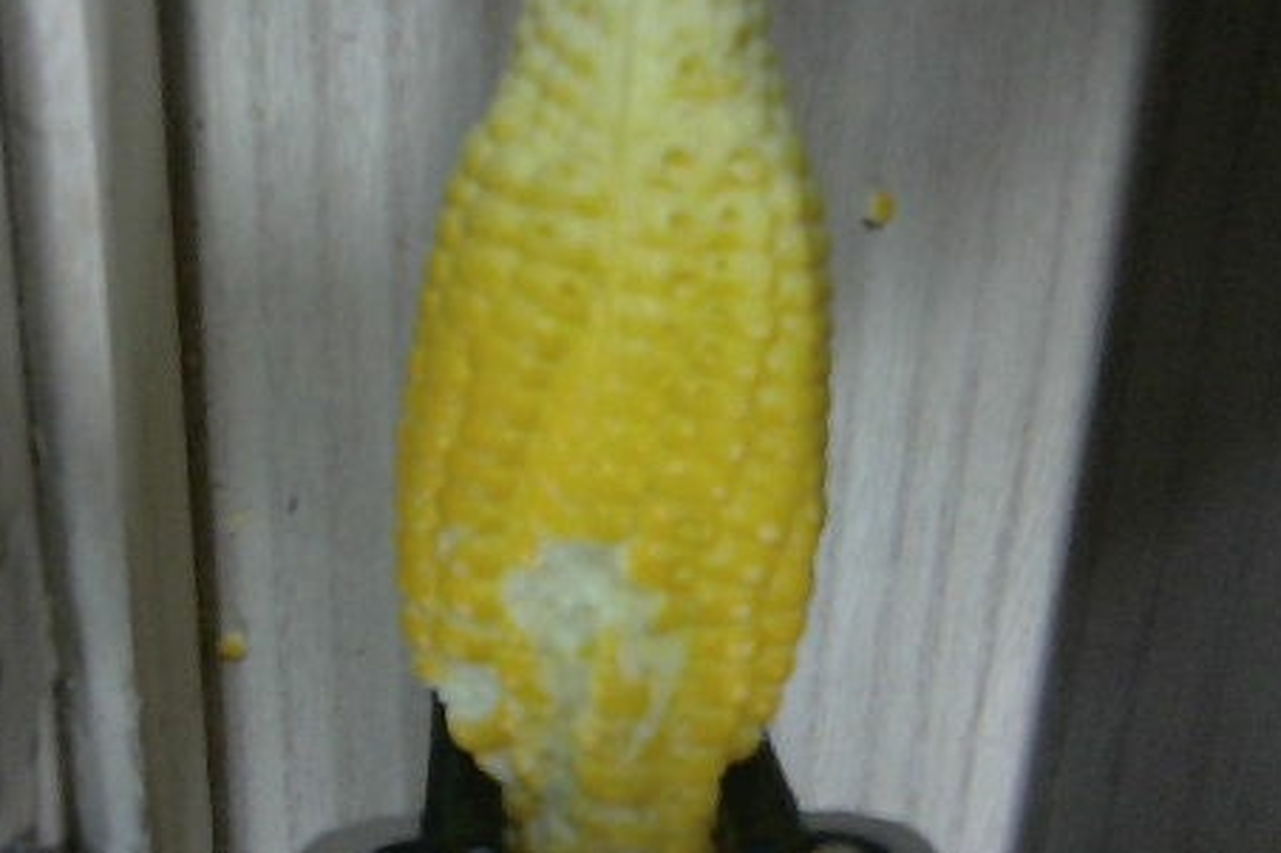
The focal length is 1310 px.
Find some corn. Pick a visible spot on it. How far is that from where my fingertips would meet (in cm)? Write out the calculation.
Where the fingertips would meet: pixel (588, 760), depth ≈ 16.0 cm
Corn: pixel (613, 412), depth ≈ 11.9 cm
Forward = object depth − fingertip depth = 11.9 − 16.0 = -4.1 cm
Right of the fingertips ≈ -0.1 cm
Down from the fingertips ≈ -4.6 cm
Distance = √(forward² + right² + down²) = √((-4.1)² + (-0.1)² + (-4.6)²) = 6.2 cm
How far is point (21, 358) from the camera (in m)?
0.141
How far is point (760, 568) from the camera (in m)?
0.122
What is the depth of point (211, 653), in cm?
19.8
